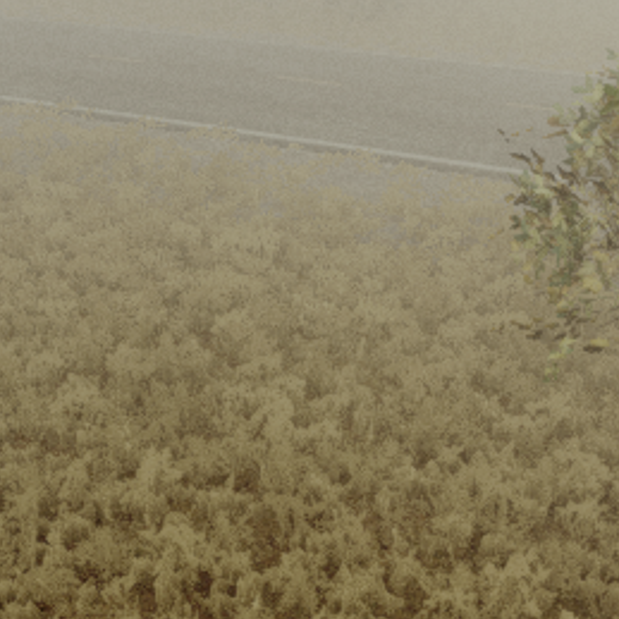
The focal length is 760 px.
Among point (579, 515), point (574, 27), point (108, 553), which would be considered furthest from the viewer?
point (574, 27)

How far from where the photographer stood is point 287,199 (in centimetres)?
1422

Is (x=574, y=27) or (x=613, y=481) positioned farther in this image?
(x=574, y=27)

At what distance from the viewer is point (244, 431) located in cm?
901

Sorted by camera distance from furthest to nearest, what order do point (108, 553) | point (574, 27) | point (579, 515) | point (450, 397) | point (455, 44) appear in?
point (574, 27)
point (455, 44)
point (450, 397)
point (579, 515)
point (108, 553)

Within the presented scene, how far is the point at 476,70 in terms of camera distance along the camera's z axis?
21.1 meters

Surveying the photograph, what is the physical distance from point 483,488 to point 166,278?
20.8 feet

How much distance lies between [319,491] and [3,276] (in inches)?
258

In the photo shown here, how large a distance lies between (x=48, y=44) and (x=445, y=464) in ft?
64.8

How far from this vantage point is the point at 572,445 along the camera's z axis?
885cm

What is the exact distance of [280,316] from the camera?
415 inches

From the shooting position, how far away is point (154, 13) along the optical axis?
26506 mm

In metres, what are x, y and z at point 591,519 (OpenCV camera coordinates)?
(2.91, 2.19, 7.84)

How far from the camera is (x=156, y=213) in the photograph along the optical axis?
13219mm

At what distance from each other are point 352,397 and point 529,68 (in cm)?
1564

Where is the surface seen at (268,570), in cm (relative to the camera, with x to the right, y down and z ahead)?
(-40, 254, 721)

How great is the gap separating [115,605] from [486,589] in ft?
11.9

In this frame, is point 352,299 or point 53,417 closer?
point 53,417

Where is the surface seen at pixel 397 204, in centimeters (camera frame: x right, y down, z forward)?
(155, -181, 1380)

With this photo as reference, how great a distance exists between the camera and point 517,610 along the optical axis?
6.86 meters

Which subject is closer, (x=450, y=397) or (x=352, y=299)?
(x=450, y=397)

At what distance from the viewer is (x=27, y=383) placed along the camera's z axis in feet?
32.0

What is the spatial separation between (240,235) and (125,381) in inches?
152
